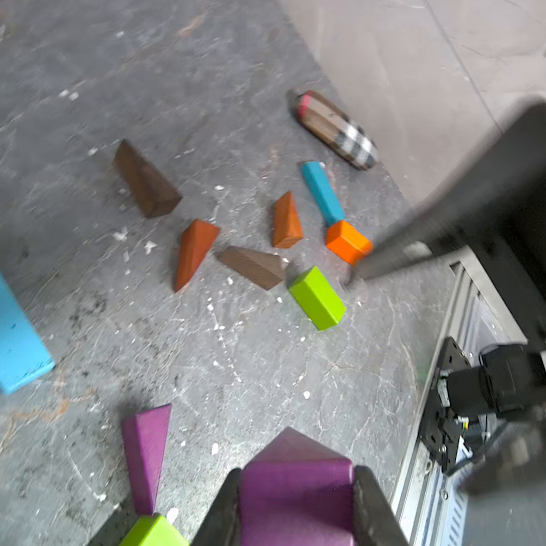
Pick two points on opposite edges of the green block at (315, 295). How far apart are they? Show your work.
True size ≈ 6.2 cm
Endpoints: (302, 277), (336, 323)
Apparent size = √((336 - 302)² + (323 - 277)²) = 57 px
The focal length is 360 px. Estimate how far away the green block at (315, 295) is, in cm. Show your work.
Distance = focal length · true size / apparent size = 360 · 6.2 / 57 = 39.2 cm
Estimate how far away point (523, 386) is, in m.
0.429
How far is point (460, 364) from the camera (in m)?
0.592
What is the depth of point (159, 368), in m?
0.284
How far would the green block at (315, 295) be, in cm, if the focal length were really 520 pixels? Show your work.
Distance = focal length · true size / apparent size = 520 · 6.2 / 57 = 56.6 cm
